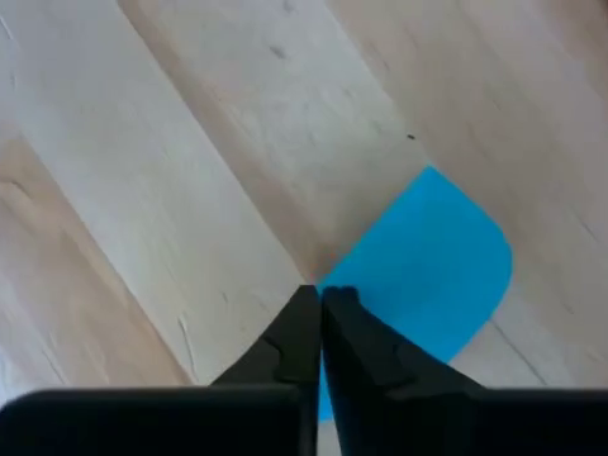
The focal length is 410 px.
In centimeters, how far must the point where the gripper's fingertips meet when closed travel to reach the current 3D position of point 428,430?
6.4

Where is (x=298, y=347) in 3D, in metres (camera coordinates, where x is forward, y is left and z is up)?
(0.071, 0.001, -0.021)

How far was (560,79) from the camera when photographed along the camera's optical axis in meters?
0.121

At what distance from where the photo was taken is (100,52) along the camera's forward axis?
0.112 meters

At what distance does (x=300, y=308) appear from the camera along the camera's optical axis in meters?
0.089

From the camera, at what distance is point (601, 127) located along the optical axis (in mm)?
122

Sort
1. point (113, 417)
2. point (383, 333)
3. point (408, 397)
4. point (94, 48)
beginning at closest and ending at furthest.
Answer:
point (113, 417)
point (408, 397)
point (383, 333)
point (94, 48)

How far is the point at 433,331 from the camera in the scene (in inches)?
4.64

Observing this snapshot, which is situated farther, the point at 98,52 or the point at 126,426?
the point at 98,52

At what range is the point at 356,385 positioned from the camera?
73 mm

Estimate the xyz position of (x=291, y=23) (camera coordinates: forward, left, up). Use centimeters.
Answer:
(11.6, 0.4, 5.8)

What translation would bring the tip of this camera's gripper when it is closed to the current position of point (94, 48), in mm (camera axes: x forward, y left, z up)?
(2, 64, 71)

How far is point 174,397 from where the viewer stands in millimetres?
35

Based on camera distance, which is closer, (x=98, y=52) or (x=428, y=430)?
(x=428, y=430)

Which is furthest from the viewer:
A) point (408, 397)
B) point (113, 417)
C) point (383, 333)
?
point (383, 333)

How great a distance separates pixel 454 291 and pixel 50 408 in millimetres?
106

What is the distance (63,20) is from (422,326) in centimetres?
13.2

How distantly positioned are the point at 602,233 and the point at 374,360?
0.097 m

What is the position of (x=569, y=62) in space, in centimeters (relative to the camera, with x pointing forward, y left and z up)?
(12.0, -7.6, 4.7)

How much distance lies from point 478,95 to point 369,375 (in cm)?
9.1

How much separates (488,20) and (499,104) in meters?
0.024

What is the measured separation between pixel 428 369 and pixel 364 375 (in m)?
0.010

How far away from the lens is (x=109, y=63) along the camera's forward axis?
0.113 m

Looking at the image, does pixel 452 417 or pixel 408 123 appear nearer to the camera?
pixel 452 417

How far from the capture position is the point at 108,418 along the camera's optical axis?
0.114 ft

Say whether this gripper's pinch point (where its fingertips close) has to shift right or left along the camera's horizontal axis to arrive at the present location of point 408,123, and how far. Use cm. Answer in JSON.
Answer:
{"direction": "right", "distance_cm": 2.5}
